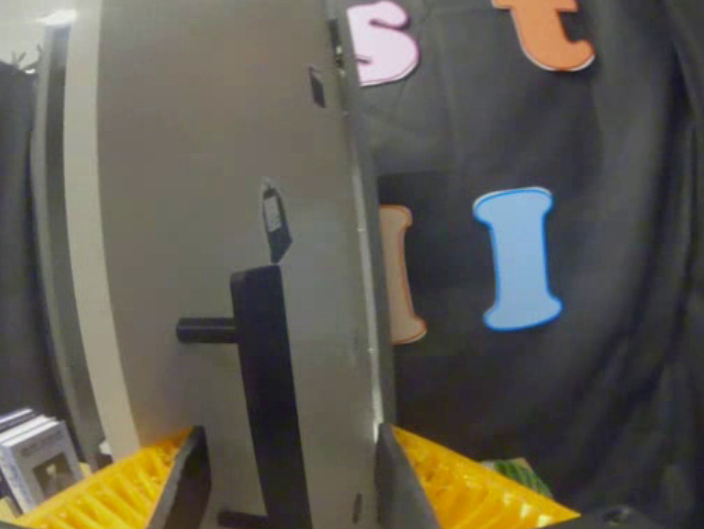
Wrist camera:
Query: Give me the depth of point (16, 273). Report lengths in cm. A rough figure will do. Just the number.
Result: 99
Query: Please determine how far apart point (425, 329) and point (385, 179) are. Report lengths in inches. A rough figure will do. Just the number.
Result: 15
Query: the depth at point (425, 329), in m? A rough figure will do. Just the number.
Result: 0.97
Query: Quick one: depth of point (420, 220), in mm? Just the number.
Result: 934
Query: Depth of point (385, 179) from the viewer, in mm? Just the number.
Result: 934
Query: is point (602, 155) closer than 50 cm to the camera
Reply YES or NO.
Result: NO
